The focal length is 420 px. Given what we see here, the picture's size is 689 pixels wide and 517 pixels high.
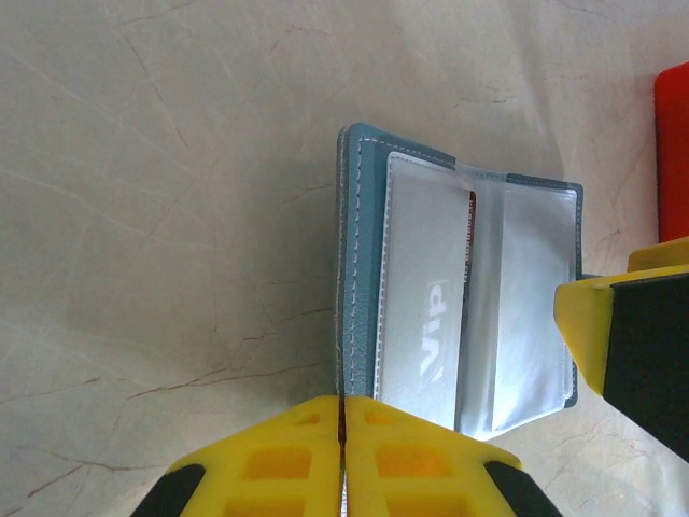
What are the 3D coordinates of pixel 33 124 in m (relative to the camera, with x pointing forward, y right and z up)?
(0.079, -0.058, 0.026)

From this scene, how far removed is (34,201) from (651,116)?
12.24 inches

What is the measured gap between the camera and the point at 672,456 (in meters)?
0.310

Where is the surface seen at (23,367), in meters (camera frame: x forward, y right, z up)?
(0.080, -0.061, -0.021)

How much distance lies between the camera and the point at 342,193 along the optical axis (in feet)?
0.304

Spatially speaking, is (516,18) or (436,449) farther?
(516,18)

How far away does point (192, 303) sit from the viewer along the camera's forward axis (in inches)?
3.88

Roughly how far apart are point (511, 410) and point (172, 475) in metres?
0.135

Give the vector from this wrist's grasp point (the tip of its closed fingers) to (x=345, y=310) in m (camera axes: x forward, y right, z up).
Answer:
(0.001, 0.001, 0.024)

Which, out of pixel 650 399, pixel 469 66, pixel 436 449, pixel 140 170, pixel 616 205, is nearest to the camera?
pixel 436 449

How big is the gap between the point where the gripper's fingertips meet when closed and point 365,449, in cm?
2.6

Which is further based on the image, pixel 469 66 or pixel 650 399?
pixel 469 66

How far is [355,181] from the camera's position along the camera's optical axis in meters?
0.093

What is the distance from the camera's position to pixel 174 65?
0.306 feet

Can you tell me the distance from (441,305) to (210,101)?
82 mm

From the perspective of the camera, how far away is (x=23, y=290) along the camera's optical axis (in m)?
0.080

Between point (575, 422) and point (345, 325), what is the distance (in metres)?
0.186

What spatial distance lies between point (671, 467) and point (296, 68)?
0.384 meters

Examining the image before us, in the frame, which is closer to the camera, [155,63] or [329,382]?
[155,63]

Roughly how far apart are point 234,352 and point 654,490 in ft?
1.100

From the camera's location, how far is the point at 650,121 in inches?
9.91

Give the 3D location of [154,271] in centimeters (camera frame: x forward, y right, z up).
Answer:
(9.3, -4.1, -0.3)

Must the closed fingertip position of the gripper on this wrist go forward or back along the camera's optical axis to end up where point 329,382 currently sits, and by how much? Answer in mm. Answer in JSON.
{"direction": "forward", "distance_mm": 30}

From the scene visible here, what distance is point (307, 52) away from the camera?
0.370 feet

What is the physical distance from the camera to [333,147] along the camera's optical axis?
0.119 m

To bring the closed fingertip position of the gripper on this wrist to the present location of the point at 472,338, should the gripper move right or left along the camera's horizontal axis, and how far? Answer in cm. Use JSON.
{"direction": "right", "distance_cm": 4.4}

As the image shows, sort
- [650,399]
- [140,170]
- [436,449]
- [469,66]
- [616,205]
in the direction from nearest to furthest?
[436,449], [140,170], [650,399], [469,66], [616,205]
